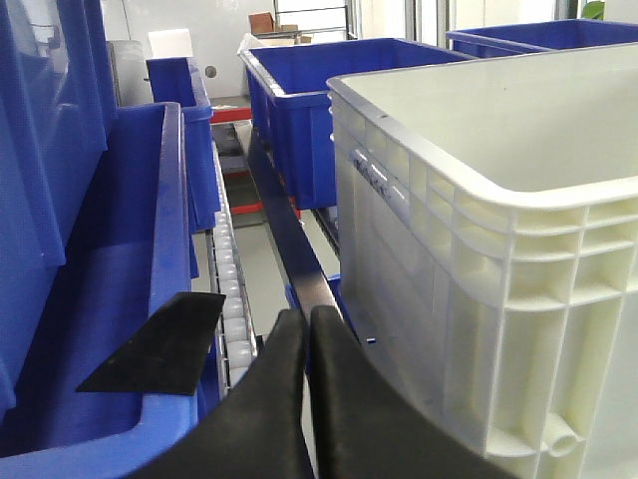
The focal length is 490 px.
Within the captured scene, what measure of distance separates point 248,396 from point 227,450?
0.015 metres

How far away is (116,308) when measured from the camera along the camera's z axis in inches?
19.09

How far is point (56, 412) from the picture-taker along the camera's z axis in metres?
0.371

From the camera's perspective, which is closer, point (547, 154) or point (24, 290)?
point (24, 290)

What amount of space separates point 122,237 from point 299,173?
0.243m

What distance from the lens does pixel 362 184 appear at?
0.379 meters

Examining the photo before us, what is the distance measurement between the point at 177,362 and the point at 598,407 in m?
0.208

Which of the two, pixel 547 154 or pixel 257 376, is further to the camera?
pixel 547 154

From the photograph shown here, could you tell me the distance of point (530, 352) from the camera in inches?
9.09

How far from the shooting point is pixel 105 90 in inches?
21.60

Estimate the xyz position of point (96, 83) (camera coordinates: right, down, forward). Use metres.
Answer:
(-0.216, -0.138, 0.508)

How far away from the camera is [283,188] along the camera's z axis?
2.470 ft

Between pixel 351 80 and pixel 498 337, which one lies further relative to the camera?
pixel 351 80

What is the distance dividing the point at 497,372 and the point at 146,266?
41.2 cm

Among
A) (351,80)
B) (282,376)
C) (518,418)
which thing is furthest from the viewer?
(351,80)

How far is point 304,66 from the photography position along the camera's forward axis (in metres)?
1.075

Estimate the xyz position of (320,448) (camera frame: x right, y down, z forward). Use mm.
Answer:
(2, 39, 84)

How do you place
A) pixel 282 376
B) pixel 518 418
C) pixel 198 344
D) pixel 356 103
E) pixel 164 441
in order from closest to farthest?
1. pixel 282 376
2. pixel 164 441
3. pixel 198 344
4. pixel 518 418
5. pixel 356 103

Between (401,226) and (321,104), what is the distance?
34.7cm

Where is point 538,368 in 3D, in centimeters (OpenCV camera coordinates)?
(10.9, 7.1, 23.4)

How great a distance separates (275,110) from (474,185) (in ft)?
1.612

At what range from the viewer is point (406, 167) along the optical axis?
26.8 cm

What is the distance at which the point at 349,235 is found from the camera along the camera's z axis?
45.4 cm
